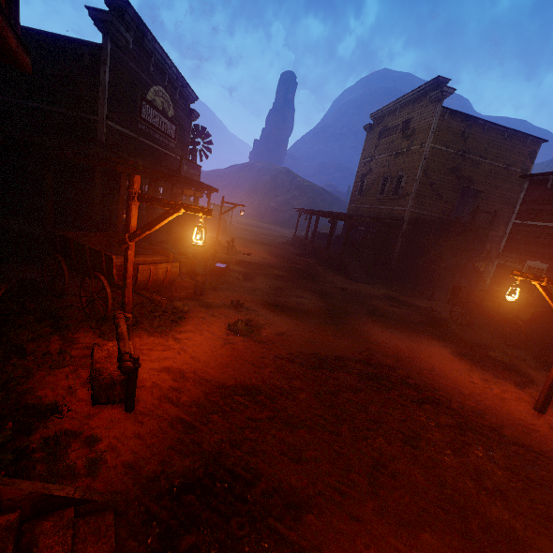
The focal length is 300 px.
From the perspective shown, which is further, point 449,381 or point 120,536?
point 449,381

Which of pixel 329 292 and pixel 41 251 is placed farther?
pixel 329 292

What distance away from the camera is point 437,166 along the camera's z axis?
19.3 meters

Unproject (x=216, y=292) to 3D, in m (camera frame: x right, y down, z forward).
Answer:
(-2.14, 0.61, 10.81)

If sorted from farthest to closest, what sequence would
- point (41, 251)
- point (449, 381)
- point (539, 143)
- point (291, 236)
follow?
point (291, 236) > point (539, 143) > point (41, 251) > point (449, 381)

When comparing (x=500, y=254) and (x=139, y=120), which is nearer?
(x=139, y=120)

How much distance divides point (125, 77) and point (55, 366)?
11.3 meters

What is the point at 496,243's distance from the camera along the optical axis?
21.4 metres

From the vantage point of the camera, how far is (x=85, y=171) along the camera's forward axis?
11.1 m

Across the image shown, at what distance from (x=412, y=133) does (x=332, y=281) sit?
486 inches

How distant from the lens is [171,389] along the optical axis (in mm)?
5138

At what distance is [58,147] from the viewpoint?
8791mm

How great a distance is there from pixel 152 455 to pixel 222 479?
0.96 m

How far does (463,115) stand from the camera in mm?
18723

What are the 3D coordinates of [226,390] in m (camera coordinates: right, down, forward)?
(-0.91, 2.08, 5.43)

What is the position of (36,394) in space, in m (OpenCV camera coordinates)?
(-3.56, 1.75, 4.42)

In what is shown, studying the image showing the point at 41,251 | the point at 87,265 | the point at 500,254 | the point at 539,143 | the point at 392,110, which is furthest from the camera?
the point at 392,110

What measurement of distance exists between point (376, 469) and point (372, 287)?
1426cm

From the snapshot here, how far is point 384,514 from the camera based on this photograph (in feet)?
12.0

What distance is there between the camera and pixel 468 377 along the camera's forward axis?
8068 mm

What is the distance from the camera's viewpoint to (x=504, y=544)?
3549mm

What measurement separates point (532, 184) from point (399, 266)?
8.31 metres

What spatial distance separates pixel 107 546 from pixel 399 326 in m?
10.7
